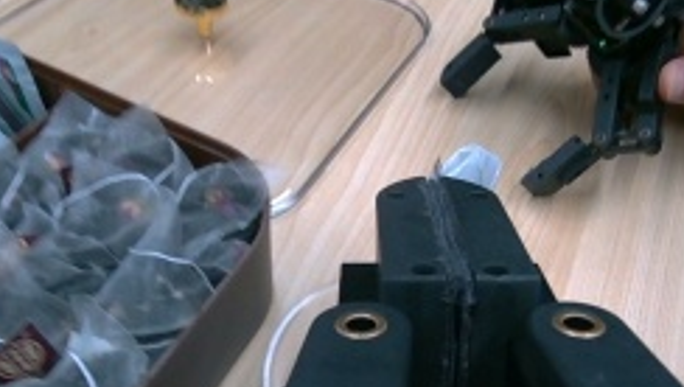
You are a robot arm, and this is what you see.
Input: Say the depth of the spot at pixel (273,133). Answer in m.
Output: The camera is 0.369 meters from the spot at pixel (273,133).
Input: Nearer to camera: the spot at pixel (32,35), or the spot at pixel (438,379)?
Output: The spot at pixel (438,379) is closer to the camera.
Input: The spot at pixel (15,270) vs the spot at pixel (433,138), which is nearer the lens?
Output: The spot at pixel (15,270) is nearer.
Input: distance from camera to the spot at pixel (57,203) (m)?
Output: Approximately 0.253 meters.
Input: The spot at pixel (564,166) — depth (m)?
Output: 0.328 meters from the camera.
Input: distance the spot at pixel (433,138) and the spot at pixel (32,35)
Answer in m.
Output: approx 0.265 meters
